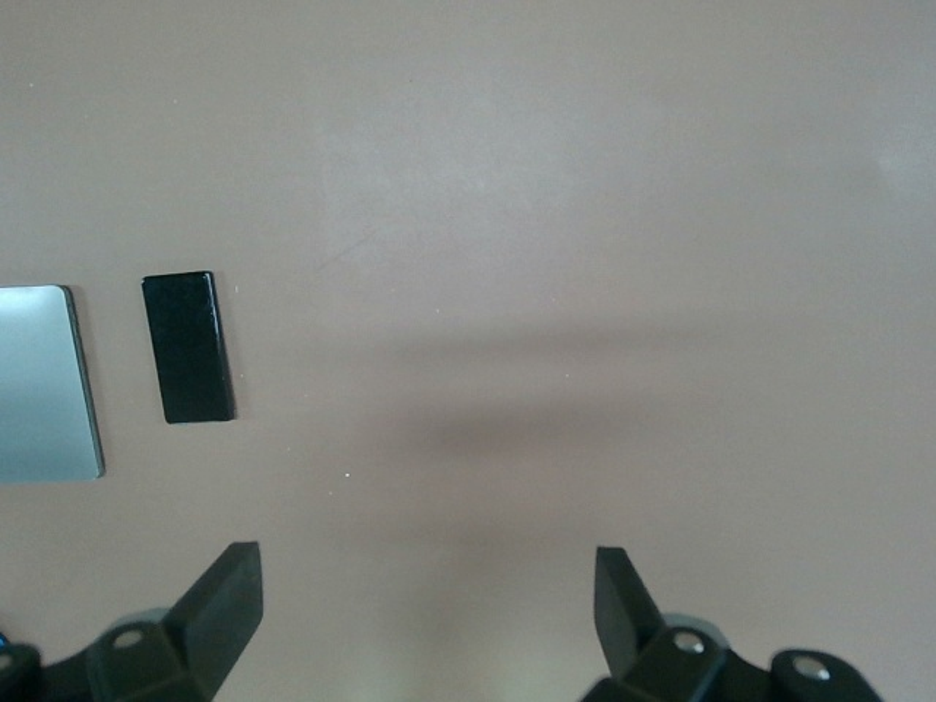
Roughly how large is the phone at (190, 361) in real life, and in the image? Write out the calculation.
Actual size ≈ 15.7 cm
Endpoints: (176, 274), (201, 422)
Size in pixels = √((201 − 176)² + (422 − 274)²) = 150 px
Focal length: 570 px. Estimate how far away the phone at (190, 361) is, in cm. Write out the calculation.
Distance from the camera = focal length × actual size ÷ size in pixels = 570 × 15.7 ÷ 150 = 59.7 cm
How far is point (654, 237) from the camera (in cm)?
56.1
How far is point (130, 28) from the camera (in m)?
0.535
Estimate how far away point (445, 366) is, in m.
0.590
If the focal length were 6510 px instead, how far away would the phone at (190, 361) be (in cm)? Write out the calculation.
Distance from the camera = focal length × actual size ÷ size in pixels = 6510 × 15.7 ÷ 150 = 681.4 cm
